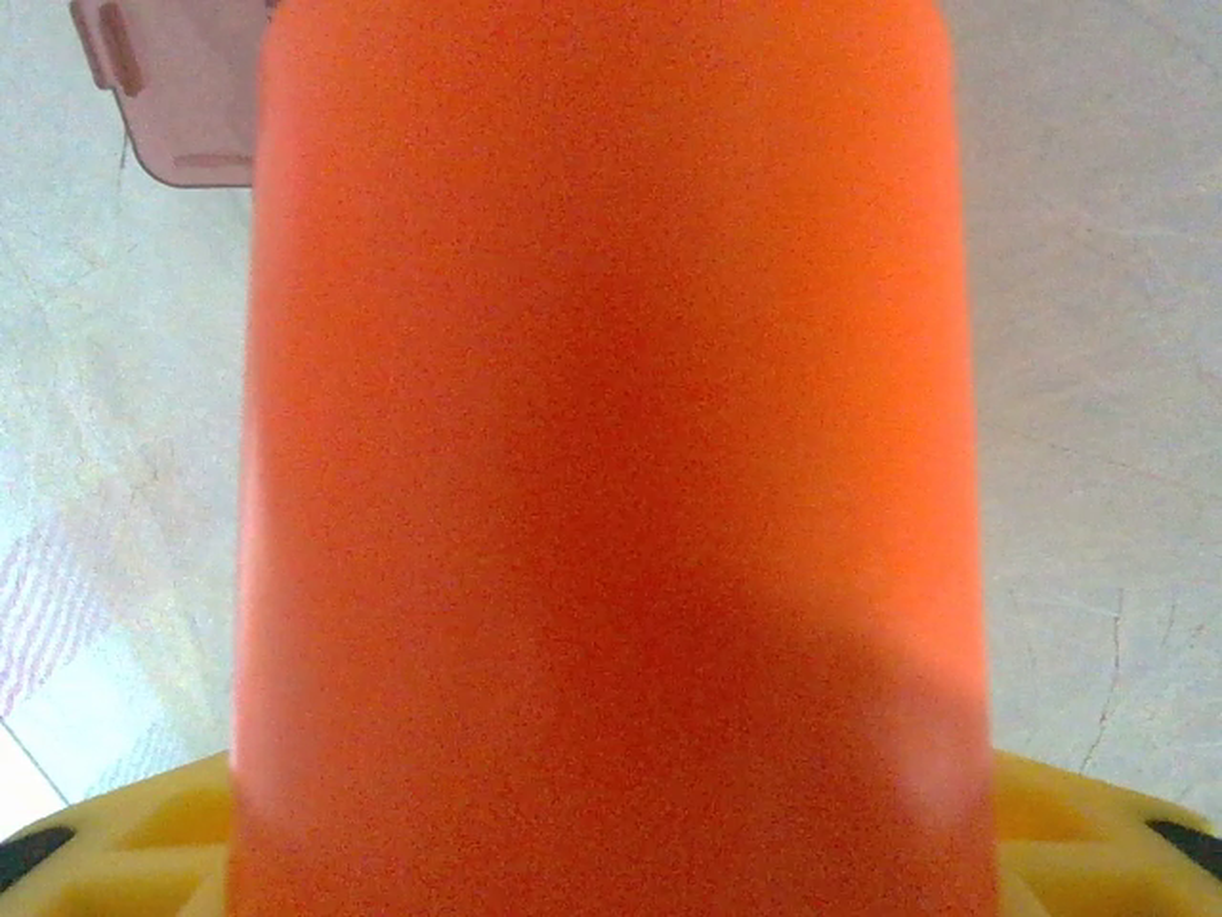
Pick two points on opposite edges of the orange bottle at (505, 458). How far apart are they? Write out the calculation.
Real size ≈ 5.5 cm
Edge pixels: (245, 458), (972, 458)
Apparent size = 972 − 245 = 727 px
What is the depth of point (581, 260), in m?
0.05
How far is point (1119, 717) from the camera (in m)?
0.12
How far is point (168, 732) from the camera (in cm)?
31.1
